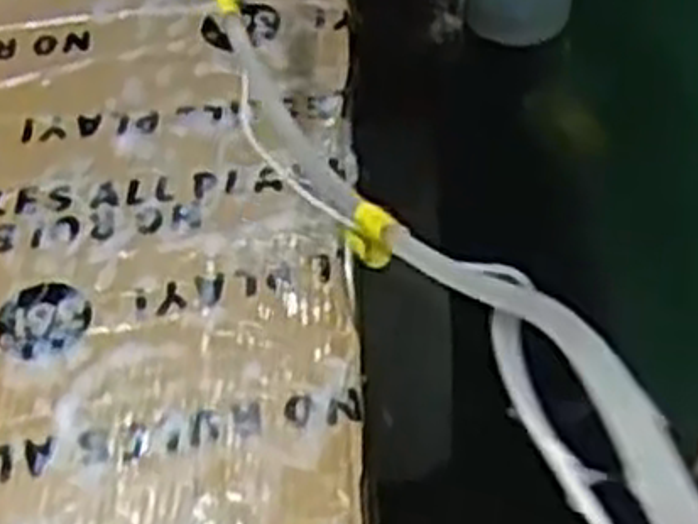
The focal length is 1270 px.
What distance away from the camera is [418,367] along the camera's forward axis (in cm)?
109.9

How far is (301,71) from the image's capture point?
517 millimetres

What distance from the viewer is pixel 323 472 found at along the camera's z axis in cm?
39.7

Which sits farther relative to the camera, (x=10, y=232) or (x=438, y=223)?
(x=438, y=223)

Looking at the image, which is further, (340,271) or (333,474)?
(340,271)

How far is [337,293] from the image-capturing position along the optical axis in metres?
0.437

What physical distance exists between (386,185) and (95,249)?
0.529 m

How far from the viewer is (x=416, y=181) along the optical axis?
3.211ft

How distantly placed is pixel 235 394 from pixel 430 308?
25.77 inches

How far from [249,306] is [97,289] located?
56mm

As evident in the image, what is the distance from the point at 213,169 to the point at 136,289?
2.50 inches

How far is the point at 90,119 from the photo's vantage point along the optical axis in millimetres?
508

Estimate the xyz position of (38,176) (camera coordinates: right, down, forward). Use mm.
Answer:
(-121, -33, 490)

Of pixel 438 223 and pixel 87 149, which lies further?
pixel 438 223

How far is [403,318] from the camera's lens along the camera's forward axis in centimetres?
107.6

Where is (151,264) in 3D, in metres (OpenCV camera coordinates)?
(-0.071, 0.001, 0.457)

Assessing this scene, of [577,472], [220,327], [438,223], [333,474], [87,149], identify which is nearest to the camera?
[577,472]

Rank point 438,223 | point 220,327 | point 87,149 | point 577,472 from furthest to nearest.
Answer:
point 438,223 > point 87,149 > point 220,327 > point 577,472

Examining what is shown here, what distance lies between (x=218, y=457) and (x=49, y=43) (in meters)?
0.226

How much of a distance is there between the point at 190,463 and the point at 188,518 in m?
0.019

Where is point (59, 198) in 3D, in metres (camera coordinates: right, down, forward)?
(-0.110, -0.024, 0.481)

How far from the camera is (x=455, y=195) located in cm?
99.4

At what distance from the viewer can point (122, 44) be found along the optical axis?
0.538 metres
